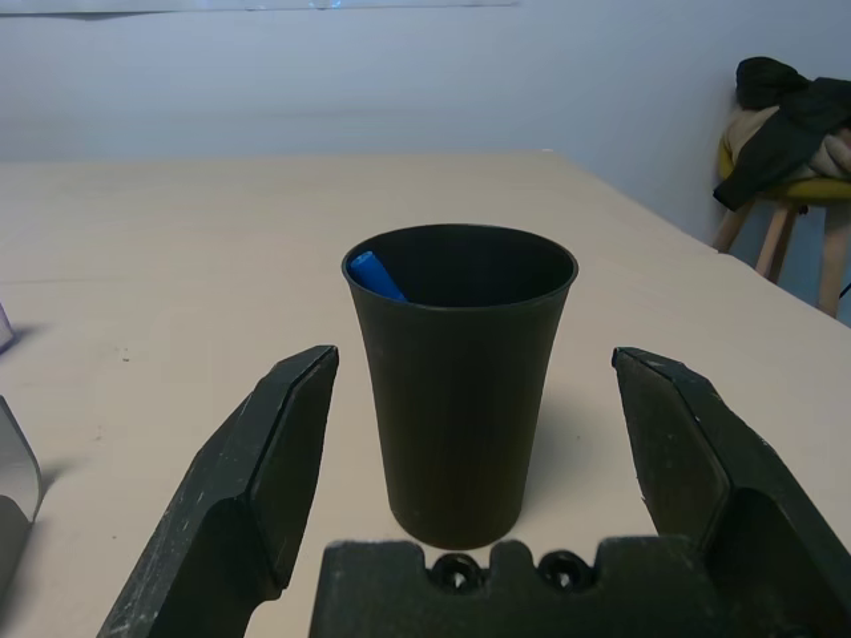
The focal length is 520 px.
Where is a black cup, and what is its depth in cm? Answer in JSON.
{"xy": [459, 378], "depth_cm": 16.8}
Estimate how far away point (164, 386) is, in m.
0.319
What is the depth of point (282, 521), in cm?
8.7
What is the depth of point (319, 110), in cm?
126.6
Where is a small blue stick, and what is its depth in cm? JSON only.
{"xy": [376, 279], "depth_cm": 18.3}
